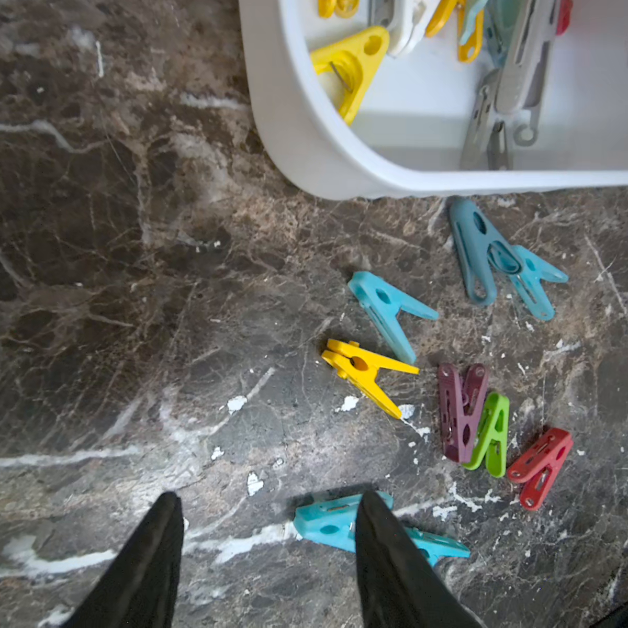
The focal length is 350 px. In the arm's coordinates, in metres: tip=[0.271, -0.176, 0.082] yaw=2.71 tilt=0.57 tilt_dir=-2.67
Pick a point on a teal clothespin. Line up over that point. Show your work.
Teal clothespin: pixel (382, 299)
Spot straight below the gripper: (209, 427)
Error right in the picture ≈ 0.089 m
Error up in the picture ≈ 0.054 m
Picture right, in the arm's axes = (cos(yaw), sin(yaw)) = (cos(2.71), sin(2.71)) = (-0.908, 0.418)
Picture up, in the arm's axes = (-sin(yaw), cos(yaw)) = (-0.418, -0.908)
Move = error right × picture right + error up × picture up = 0.089 × (-0.908, 0.418) + 0.054 × (-0.418, -0.908) = (-0.103, -0.012) m
Goal = tip + move = (0.271, -0.176) + (-0.103, -0.012) = (0.168, -0.188) m
Distance to move = √((-0.103)² + (-0.012)²) = 0.104 m
Lined up already (within 0.02 m)? 0.104 ≥ 0.02, so no
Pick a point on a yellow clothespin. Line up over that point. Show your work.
Yellow clothespin: pixel (357, 365)
Spot straight below the gripper: (209, 427)
Error right in the picture ≈ 0.076 m
Error up in the picture ≈ 0.023 m
Picture right, in the arm's axes = (cos(yaw), sin(yaw)) = (cos(2.71), sin(2.71)) = (-0.908, 0.418)
Picture up, in the arm's axes = (-sin(yaw), cos(yaw)) = (-0.418, -0.908)
Move = error right × picture right + error up × picture up = 0.076 × (-0.908, 0.418) + 0.023 × (-0.418, -0.908) = (-0.079, 0.011) m
Goal = tip + move = (0.271, -0.176) + (-0.079, 0.011) = (0.192, -0.165) m
Distance to move = √((-0.079)² + 0.011²) = 0.080 m
Lined up already (within 0.02 m)? 0.080 ≥ 0.02, so no
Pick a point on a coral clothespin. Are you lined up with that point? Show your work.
Coral clothespin: pixel (535, 469)
Spot straight below the gripper: (209, 427)
Error right in the picture ≈ 0.214 m
Error up in the picture ≈ -0.050 m
Picture right, in the arm's axes = (cos(yaw), sin(yaw)) = (cos(2.71), sin(2.71)) = (-0.908, 0.418)
Picture up, in the arm's axes = (-sin(yaw), cos(yaw)) = (-0.418, -0.908)
Move = error right × picture right + error up × picture up = 0.214 × (-0.908, 0.418) + (-0.050) × (-0.418, -0.908) = (-0.173, 0.135) m
Goal = tip + move = (0.271, -0.176) + (-0.173, 0.135) = (0.098, -0.041) m
Distance to move = √((-0.173)² + 0.135²) = 0.219 m
Lined up (within 0.02 m)? 0.219 ≥ 0.02, so no
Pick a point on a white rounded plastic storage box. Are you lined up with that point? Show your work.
White rounded plastic storage box: pixel (623, 127)
Spot straight below the gripper: (209, 427)
Error right in the picture ≈ 0.239 m
Error up in the picture ≈ 0.150 m
Picture right, in the arm's axes = (cos(yaw), sin(yaw)) = (cos(2.71), sin(2.71)) = (-0.908, 0.418)
Picture up, in the arm's axes = (-sin(yaw), cos(yaw)) = (-0.418, -0.908)
Move = error right × picture right + error up × picture up = 0.239 × (-0.908, 0.418) + 0.150 × (-0.418, -0.908) = (-0.280, -0.036) m
Goal = tip + move = (0.271, -0.176) + (-0.280, -0.036) = (-0.009, -0.212) m
Distance to move = √((-0.280)² + (-0.036)²) = 0.282 m
Lined up (within 0.02 m)? 0.282 ≥ 0.02, so no
